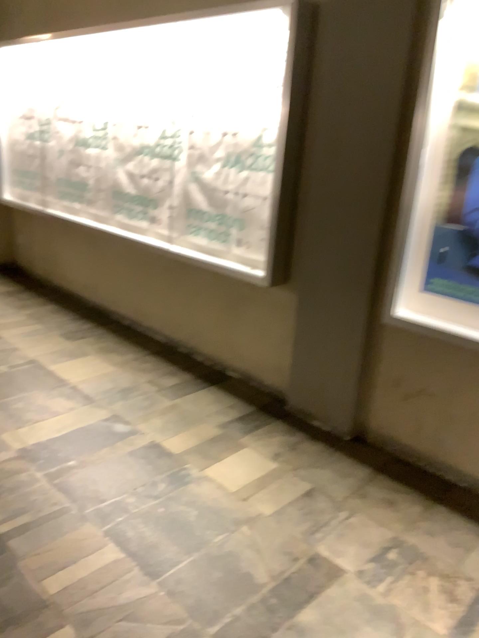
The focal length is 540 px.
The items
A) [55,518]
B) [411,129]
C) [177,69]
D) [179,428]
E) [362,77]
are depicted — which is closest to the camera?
[55,518]

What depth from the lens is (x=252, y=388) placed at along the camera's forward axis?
3.44 metres

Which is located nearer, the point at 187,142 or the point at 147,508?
the point at 147,508

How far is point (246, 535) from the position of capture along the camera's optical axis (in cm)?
218

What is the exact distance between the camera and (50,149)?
4.64 m

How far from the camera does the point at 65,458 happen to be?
2.60 metres

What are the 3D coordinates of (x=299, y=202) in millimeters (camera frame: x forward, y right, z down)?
(2961, 336, -609)

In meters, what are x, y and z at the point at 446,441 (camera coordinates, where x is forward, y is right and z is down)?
(2.60, 1.01, 0.63)

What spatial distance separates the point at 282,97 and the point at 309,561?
2.26m

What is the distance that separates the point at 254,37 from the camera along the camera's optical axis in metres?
2.93

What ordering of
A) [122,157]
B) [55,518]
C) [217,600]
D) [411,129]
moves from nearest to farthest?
[217,600], [55,518], [411,129], [122,157]

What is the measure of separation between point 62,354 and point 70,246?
4.25ft

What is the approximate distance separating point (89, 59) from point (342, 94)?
2316 mm

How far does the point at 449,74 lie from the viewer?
89.2 inches

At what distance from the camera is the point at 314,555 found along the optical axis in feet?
6.90

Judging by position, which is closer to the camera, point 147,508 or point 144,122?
point 147,508

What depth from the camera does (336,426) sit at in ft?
9.65

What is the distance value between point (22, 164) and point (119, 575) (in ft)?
13.6

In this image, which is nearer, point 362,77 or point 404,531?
point 404,531

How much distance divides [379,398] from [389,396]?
2.5 inches

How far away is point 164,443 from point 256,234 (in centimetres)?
132

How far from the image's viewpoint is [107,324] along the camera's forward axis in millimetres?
4496

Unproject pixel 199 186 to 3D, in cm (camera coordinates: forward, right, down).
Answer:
(347, -25, -81)
